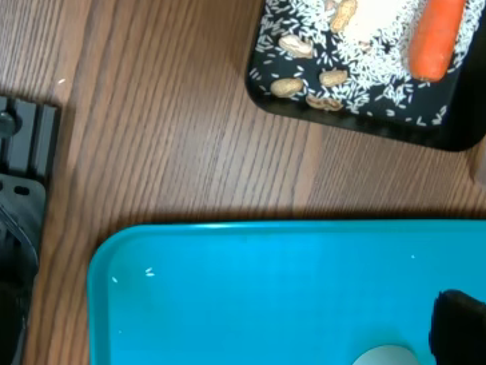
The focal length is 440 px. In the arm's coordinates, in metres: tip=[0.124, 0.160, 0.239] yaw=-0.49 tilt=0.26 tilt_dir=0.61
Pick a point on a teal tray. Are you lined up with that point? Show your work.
Teal tray: pixel (242, 306)
Spot straight below the gripper: (187, 125)
Offset right in the picture ≈ 0.045 m
Offset up in the picture ≈ -0.159 m
Picture right, in the arm's axes = (cos(yaw), sin(yaw)) = (cos(-0.49), sin(-0.49)) = (0.882, -0.471)
Picture up, in the arm's axes = (-sin(yaw), cos(yaw)) = (0.471, 0.882)
Move = offset right · picture right + offset up · picture up = 0.045 · (0.882, -0.471) + (-0.159) · (0.471, 0.882) = (-0.035, -0.161) m
Goal = tip + move = (0.124, 0.160) + (-0.035, -0.161) = (0.089, -0.001) m
Distance to move = √((-0.035)² + (-0.161)²) = 0.165 m
Lined up (within 0.02 m)? 0.165 ≥ 0.02, so no
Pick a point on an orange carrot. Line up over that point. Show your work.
Orange carrot: pixel (431, 47)
Spot straight below the gripper: (187, 125)
Offset right in the picture ≈ 0.175 m
Offset up in the picture ≈ 0.061 m
Picture right, in the arm's axes = (cos(yaw), sin(yaw)) = (cos(-0.49), sin(-0.49)) = (0.882, -0.471)
Picture up, in the arm's axes = (-sin(yaw), cos(yaw)) = (0.471, 0.882)
Move = offset right · picture right + offset up · picture up = 0.175 · (0.882, -0.471) + 0.061 · (0.471, 0.882) = (0.183, -0.029) m
Goal = tip + move = (0.124, 0.160) + (0.183, -0.029) = (0.307, 0.131) m
Distance to move = √(0.183² + (-0.029)²) = 0.185 m
Lined up before moving (within 0.02 m)? 0.185 ≥ 0.02, so no
